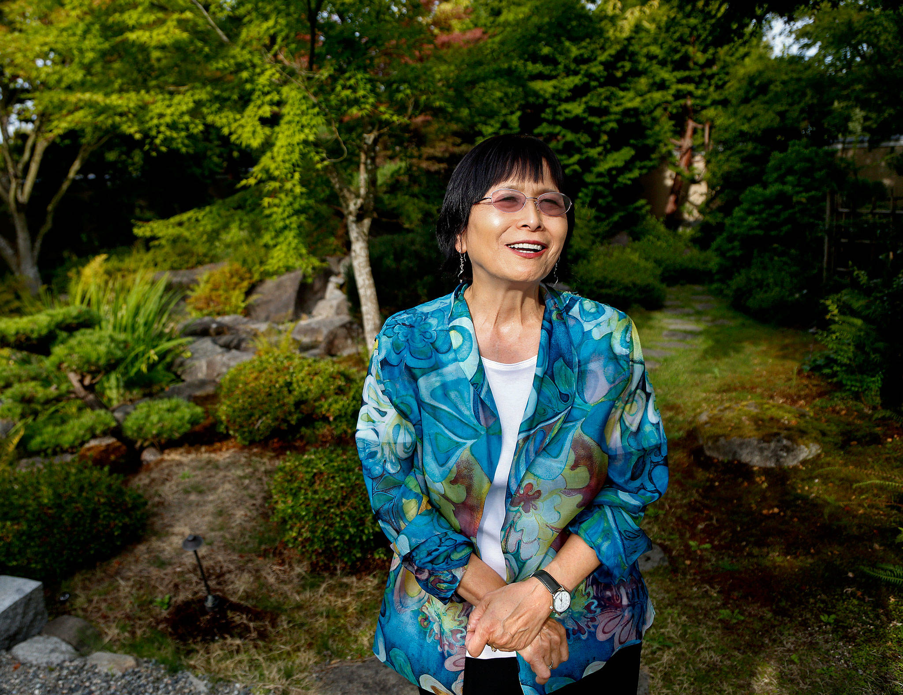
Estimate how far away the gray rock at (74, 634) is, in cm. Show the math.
Endpoints: (50, 620), (99, 644)
True size ~ 29.9 cm
Apparent size = sqrt((99 - 50)**2 + (644 - 620)**2) = 55 px
Focal length ~ 580 px
Depth = focal length * true size / apparent size = 580 * 29.9 / 55 = 315.3 cm
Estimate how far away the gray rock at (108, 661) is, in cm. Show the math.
Endpoints: (86, 658), (137, 666)
True size ~ 26.2 cm
Apparent size = sqrt((137 - 86)**2 + (666 - 658)**2) = 52 px
Depth = focal length * true size / apparent size = 580 * 26.2 / 52 = 292.2 cm
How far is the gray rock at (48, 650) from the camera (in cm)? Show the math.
Endpoints: (10, 650), (78, 653)
True size ~ 35.1 cm
Apparent size = sqrt((78 - 10)**2 + (653 - 650)**2) = 68 px
Depth = focal length * true size / apparent size = 580 * 35.1 / 68 = 299.4 cm
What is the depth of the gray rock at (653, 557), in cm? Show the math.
Endpoints: (638, 564), (667, 555)
True size ~ 17.8 cm
Apparent size = sqrt((667 - 638)**2 + (564 - 555)**2) = 30 px
Depth = focal length * true size / apparent size = 580 * 17.8 / 30 = 344.1 cm
